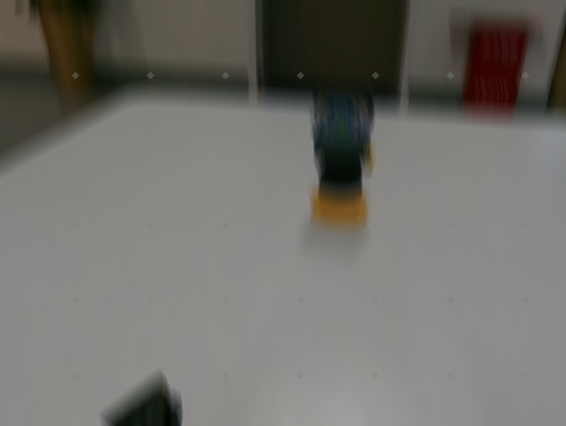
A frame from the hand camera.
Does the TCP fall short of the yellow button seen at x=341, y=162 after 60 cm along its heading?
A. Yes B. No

B

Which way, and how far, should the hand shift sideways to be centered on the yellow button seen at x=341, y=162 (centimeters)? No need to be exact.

1 cm to the left

